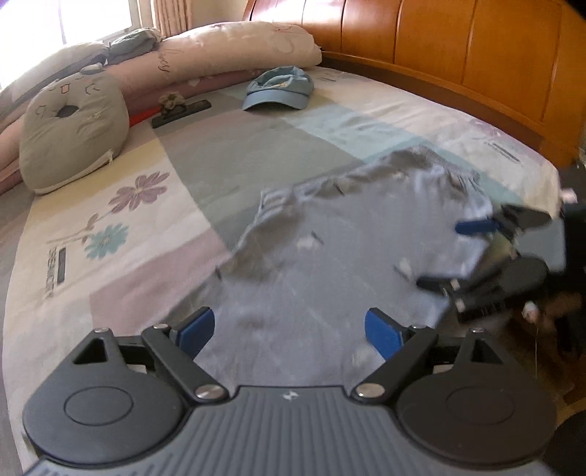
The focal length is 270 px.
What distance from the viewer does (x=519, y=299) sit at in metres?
0.15

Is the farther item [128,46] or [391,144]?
[128,46]

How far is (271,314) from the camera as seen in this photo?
0.22 meters

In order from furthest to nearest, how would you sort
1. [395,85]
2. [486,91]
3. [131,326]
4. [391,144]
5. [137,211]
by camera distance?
[395,85]
[486,91]
[391,144]
[137,211]
[131,326]

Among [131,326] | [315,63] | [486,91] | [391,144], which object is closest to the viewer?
[131,326]

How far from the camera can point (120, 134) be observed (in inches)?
18.77

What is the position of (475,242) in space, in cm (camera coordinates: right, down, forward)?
(21.7, -0.5, 26.7)

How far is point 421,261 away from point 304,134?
32.0 cm

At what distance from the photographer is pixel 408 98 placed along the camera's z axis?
2.059 ft

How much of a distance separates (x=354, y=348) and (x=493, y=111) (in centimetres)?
73.3

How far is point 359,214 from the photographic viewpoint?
30.5 centimetres

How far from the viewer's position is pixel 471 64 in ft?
1.63

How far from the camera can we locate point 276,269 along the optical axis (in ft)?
0.84

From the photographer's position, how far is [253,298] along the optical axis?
0.23 meters

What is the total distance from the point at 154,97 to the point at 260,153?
495mm

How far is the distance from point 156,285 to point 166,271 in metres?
0.02

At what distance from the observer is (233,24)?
72.6 centimetres

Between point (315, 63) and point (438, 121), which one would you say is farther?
point (315, 63)

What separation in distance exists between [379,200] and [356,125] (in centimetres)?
24.5

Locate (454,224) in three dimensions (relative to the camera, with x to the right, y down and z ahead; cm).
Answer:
(19.9, -2.8, 29.0)

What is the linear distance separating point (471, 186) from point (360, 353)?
27.7 centimetres

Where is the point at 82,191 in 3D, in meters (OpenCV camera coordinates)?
(-0.394, -0.106, 0.400)

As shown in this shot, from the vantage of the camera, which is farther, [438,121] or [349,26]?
[349,26]
